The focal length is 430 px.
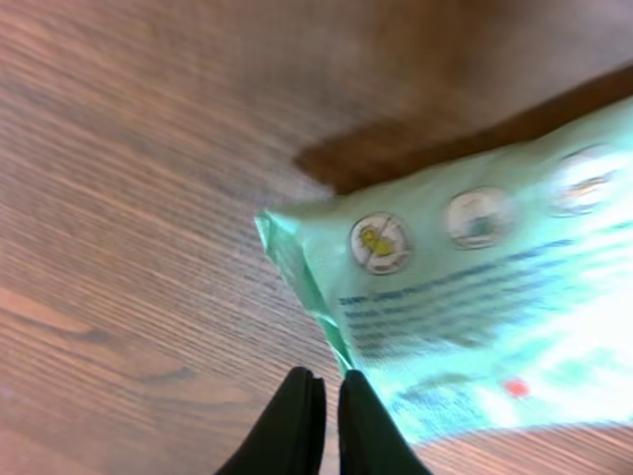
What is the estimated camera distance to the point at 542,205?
8.4 cm

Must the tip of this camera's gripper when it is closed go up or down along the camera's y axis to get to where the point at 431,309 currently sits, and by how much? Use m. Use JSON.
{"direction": "up", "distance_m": 0.017}

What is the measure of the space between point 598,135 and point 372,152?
4.6cm

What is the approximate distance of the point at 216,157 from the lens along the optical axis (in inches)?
4.50

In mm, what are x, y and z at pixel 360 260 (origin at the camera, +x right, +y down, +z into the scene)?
(10, 5, 99)

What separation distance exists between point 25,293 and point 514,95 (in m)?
0.181

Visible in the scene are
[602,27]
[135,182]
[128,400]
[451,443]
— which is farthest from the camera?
[128,400]

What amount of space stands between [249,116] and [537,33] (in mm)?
65

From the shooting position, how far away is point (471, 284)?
0.094 m

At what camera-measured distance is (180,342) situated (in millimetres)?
159

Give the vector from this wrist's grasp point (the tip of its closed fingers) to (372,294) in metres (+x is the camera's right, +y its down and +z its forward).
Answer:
(0.012, -0.020, 0.005)

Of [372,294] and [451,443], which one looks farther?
[451,443]

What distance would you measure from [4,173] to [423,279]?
13.3 cm

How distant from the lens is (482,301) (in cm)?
9.5

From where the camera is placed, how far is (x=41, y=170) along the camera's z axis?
132 millimetres

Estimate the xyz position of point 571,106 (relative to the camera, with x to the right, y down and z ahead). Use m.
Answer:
(0.052, -0.027, 0.086)

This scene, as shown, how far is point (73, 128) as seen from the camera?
0.121 meters

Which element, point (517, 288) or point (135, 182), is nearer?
point (517, 288)

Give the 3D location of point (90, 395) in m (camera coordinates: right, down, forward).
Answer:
(-0.103, 0.072, 0.196)

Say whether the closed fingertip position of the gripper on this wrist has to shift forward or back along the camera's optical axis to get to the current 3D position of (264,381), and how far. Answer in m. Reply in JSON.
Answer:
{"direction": "forward", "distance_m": 0.064}

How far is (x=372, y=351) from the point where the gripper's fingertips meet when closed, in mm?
19

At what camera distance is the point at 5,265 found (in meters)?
0.162

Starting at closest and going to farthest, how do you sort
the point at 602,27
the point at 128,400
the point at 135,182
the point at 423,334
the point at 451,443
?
the point at 602,27
the point at 423,334
the point at 135,182
the point at 451,443
the point at 128,400

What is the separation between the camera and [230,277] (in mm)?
136

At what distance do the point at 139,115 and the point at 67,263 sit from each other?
0.227 feet

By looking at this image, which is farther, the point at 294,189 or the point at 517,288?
the point at 294,189

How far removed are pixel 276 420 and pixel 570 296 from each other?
6.8 cm
